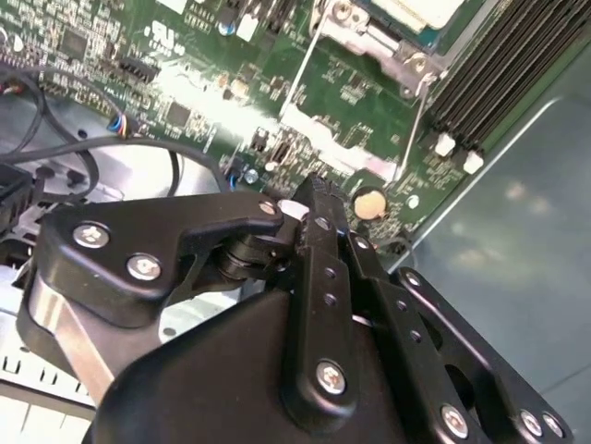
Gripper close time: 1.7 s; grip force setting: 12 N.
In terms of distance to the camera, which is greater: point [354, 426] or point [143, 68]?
Point [143, 68] is the farther one.

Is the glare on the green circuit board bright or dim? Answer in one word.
Bright

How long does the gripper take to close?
The gripper takes 1.7 s to close.

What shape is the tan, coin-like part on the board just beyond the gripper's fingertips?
It is round, like a flat disc.

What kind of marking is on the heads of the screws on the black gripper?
The screw heads have cross-shaped recesses.

